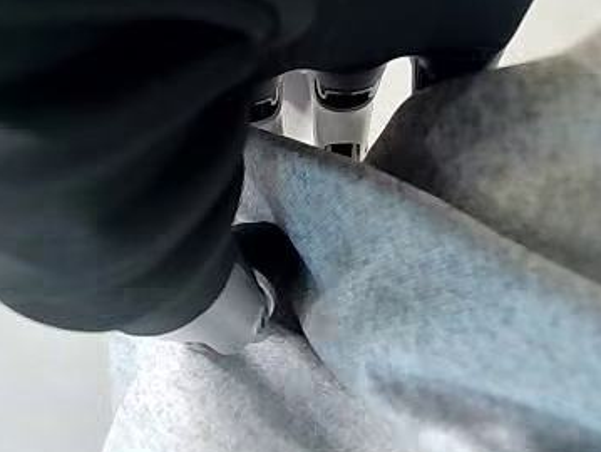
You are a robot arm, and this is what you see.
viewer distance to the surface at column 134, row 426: 10.1 centimeters
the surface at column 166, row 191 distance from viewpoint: 6.5 centimeters
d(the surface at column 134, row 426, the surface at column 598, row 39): 11.8 centimeters
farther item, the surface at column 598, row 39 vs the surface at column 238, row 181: The surface at column 598, row 39
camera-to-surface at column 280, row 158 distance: 9.7 centimeters
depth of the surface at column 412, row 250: 8.8 centimeters
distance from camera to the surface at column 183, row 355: 10.4 centimeters
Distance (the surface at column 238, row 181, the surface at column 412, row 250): 3.1 centimeters
